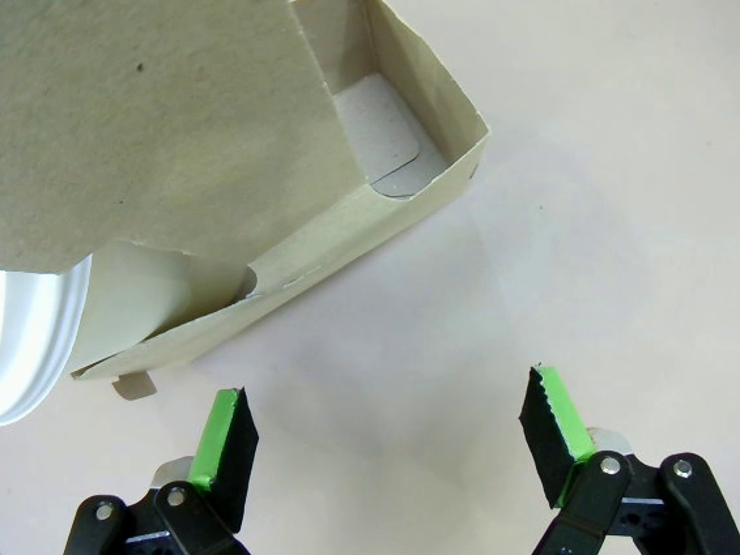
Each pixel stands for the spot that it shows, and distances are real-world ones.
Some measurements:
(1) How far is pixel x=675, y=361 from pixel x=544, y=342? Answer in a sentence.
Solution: Taking depth into account, pixel x=675, y=361 and pixel x=544, y=342 are 7.9 cm apart.
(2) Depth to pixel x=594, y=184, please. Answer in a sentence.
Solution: From the lens, pixel x=594, y=184 is about 23.0 cm away.
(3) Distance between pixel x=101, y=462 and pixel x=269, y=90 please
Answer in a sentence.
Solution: In the real scene, pixel x=101, y=462 and pixel x=269, y=90 are separated by 28.3 cm, point to point.
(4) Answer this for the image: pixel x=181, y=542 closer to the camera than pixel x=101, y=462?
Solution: yes
